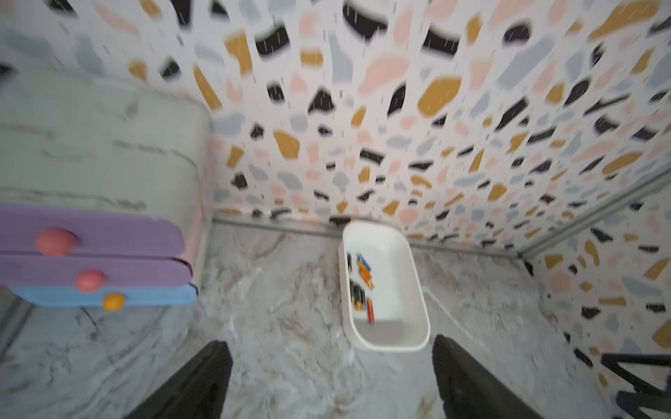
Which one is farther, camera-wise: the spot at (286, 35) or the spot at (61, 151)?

spot at (286, 35)

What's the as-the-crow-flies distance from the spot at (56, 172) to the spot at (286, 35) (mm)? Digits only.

277

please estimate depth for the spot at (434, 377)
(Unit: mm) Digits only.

468

